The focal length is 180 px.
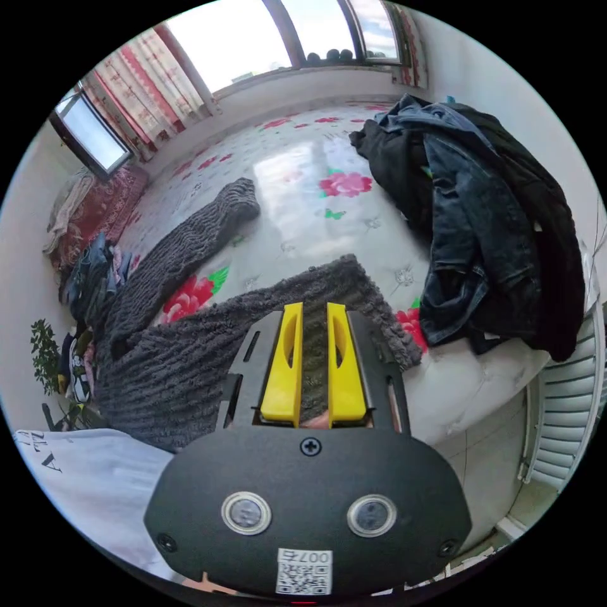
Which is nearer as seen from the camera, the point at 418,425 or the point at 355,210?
the point at 418,425

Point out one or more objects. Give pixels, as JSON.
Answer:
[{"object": "white radiator", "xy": [563, 417]}]

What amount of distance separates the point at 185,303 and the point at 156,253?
1.046ft

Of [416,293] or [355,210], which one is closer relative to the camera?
[416,293]

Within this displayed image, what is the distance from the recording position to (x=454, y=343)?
23.8 cm

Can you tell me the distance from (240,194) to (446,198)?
1.630ft

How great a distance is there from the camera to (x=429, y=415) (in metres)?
0.212

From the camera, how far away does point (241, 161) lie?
64.2 centimetres

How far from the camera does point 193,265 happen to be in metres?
0.415

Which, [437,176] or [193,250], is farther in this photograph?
[193,250]

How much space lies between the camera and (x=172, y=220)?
1.985ft

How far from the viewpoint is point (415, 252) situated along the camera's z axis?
30.9cm

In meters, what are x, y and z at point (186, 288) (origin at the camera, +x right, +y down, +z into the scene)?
(-0.305, -0.054, 0.413)

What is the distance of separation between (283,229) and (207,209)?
317mm

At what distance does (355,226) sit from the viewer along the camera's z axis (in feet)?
1.183

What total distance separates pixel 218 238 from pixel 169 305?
0.227m

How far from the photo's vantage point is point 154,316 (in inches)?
16.41

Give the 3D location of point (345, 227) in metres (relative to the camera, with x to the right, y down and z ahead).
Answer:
(0.095, -0.181, 0.365)
